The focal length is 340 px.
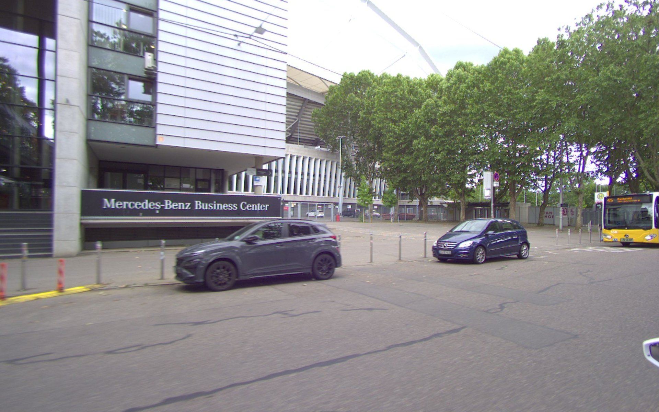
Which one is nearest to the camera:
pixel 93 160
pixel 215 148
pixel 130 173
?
pixel 215 148

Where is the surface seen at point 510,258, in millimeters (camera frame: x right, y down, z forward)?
(6694, 1772, 12635)

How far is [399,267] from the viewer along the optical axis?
1046cm

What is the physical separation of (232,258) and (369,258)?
241 inches

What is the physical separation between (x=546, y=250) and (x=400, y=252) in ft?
23.5

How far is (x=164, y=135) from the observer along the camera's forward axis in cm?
1410

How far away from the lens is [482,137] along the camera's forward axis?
3869cm

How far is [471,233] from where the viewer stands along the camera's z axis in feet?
39.3

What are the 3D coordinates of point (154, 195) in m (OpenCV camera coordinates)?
(-7.32, -0.51, 13.97)

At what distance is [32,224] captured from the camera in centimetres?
1326

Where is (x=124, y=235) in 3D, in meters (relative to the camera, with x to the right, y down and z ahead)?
(-9.10, 1.13, 14.82)

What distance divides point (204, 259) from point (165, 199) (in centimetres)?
822

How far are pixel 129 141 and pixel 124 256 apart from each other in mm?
5499

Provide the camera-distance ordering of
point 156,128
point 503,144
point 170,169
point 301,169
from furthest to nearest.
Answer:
point 301,169 → point 503,144 → point 170,169 → point 156,128

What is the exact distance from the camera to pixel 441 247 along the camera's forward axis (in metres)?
12.1

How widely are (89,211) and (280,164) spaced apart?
5417 centimetres

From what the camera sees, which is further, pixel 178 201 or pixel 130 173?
pixel 130 173

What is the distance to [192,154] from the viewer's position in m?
17.2

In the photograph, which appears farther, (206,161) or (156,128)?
(206,161)

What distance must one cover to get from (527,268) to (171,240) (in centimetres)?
1444

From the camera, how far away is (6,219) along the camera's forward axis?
42.9ft

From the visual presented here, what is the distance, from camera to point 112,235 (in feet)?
47.9
